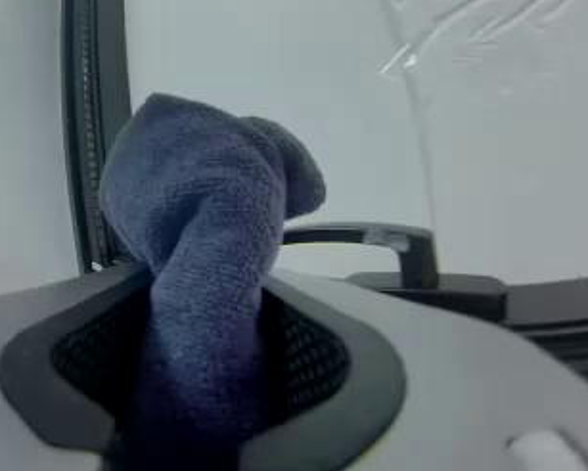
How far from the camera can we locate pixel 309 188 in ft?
0.371

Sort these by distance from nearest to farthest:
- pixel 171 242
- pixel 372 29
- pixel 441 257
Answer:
pixel 171 242, pixel 372 29, pixel 441 257

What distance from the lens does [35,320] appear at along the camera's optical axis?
57 mm

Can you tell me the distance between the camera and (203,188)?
0.284 ft

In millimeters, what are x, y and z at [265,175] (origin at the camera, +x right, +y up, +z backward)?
(-9, 19, -95)

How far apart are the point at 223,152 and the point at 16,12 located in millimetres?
541

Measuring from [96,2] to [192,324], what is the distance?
51.3 centimetres

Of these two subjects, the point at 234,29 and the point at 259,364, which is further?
the point at 234,29

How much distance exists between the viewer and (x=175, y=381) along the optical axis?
8.5cm

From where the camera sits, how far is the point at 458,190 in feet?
0.723

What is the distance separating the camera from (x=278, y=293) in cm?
9.6

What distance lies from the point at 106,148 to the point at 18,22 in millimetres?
285

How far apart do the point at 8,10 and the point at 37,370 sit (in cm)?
57.0

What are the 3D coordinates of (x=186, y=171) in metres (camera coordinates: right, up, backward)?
(-0.034, 0.019, -0.087)

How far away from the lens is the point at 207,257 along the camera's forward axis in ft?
0.271

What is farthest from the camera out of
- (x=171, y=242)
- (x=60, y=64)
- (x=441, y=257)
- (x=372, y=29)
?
(x=60, y=64)

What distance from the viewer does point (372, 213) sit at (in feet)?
0.850

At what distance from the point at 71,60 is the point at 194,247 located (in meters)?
0.477

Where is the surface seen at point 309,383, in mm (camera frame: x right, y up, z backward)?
(6, -44, -90)

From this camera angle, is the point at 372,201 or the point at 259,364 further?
the point at 372,201

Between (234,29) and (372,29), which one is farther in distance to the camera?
(234,29)

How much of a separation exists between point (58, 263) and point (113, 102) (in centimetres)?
29.7

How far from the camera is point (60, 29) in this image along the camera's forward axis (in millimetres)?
300
